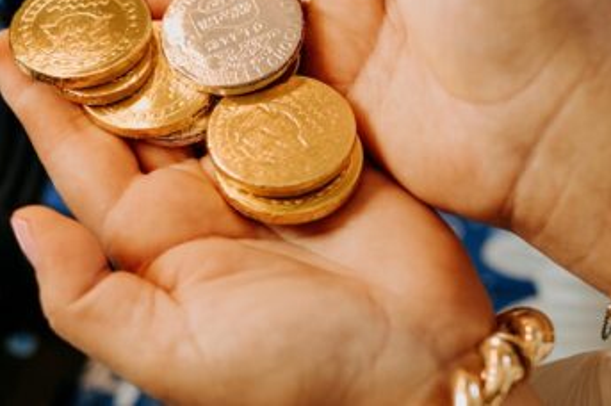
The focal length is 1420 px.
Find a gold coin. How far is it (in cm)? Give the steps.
Position in the image: (282, 138)
Edge pixels: (209, 150), (355, 125)
Size in the image = √((355 - 209)² + (150 - 125)²) = 148 px
Actual size ≈ 4.2 cm
Depth = focal length × actual size / size in the image = 1420 × 4.2 / 148 = 40.3 cm
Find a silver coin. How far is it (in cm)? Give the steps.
Position in the image: (232, 32)
Edge pixels: (164, 47), (301, 16)
Size in the image = √((301 - 164)² + (47 - 16)²) = 140 px
Actual size ≈ 4.2 cm
Depth = focal length × actual size / size in the image = 1420 × 4.2 / 140 = 42.6 cm
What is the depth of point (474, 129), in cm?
39.0
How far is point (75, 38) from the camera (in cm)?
40.9
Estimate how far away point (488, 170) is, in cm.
39.2
